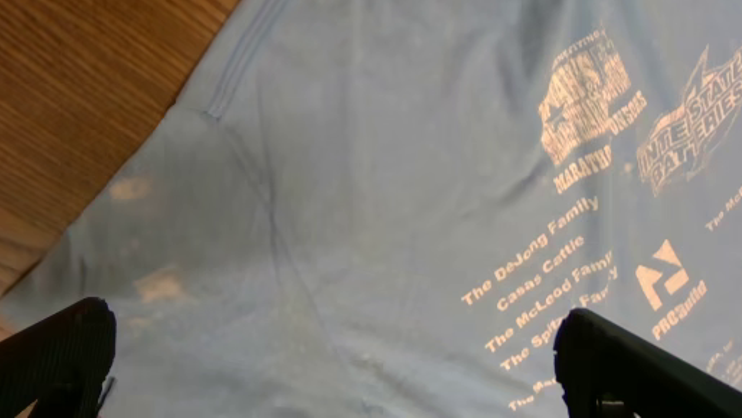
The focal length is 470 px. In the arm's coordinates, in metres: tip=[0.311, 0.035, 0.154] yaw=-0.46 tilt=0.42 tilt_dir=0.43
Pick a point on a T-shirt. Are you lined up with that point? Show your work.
T-shirt: pixel (470, 146)
Where the gripper would land: (255, 185)
Error right in the picture ≈ 0.125 m
Error up in the picture ≈ 0.018 m
Picture right, in the arm's axes = (cos(yaw), sin(yaw)) = (cos(-0.46), sin(-0.46)) = (0.896, -0.444)
Picture up, in the arm's axes = (-sin(yaw), cos(yaw)) = (0.444, 0.896)
Move = error right × picture right + error up × picture up = 0.125 × (0.896, -0.444) + 0.018 × (0.444, 0.896) = (0.120, -0.039) m
Target = tip + move = (0.311, 0.035) + (0.120, -0.039) = (0.431, -0.004) m
Distance to move = √(0.120² + (-0.039)²) = 0.126 m
Lined up (within 0.02 m)? 0.126 ≥ 0.02, so no
